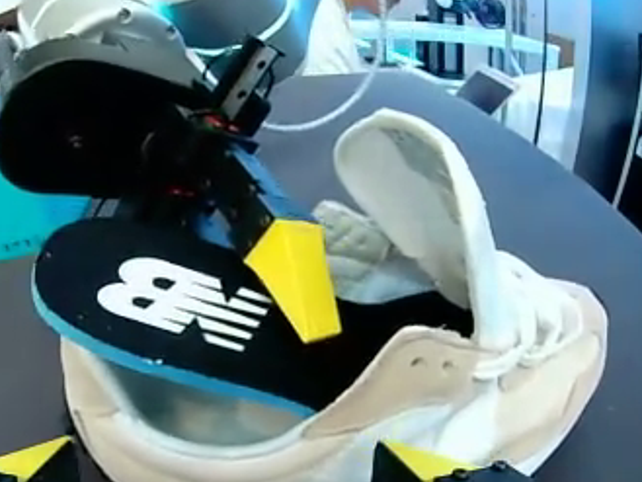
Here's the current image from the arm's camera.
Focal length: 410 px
Tell me: point 2,473 or point 422,395, which is nearer the camera? Return JSON. Answer: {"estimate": "point 2,473"}
What's the depth of point 246,365 in this frame (metres)? Return JSON. Answer: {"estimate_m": 0.108}
What's the difference between how far point 307,246 is and how far point 201,321 is from the camera (metres)? Return JSON. Answer: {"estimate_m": 0.028}
What is the true 3D distance from point 246,365 to point 510,168 (metres)? Return JSON. Answer: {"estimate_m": 0.495}
